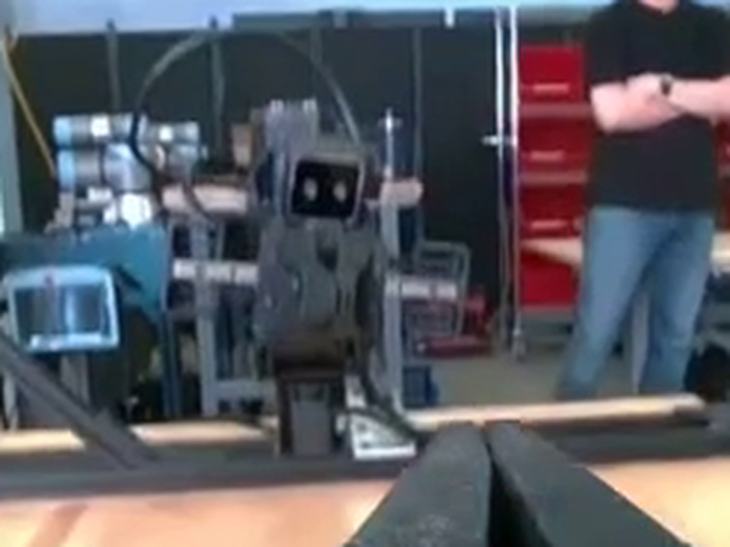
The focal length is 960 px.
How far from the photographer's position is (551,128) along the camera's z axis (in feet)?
12.919

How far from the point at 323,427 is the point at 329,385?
34 millimetres

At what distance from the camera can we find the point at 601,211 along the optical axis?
2.191 meters

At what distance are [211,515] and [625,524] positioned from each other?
2.158ft

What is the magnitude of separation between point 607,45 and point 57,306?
1.381 m

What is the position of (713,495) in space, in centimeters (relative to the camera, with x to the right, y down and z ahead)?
(25.6, 16.3, 69.3)

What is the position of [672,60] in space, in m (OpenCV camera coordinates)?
(0.680, -0.468, 2.112)

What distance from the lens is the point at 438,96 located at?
3.975 meters

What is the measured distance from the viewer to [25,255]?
224.6 cm

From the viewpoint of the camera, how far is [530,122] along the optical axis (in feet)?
12.906

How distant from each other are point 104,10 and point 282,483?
4199 mm

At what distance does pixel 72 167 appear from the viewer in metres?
2.439

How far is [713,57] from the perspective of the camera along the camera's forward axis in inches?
83.57

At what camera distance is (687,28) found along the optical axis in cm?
211.9

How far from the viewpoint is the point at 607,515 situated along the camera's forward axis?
0.078 m

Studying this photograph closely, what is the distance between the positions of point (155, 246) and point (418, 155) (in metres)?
1.853

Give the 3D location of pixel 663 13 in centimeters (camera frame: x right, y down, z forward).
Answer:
(66.3, -57.5, 212.1)

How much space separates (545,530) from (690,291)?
2.264 metres
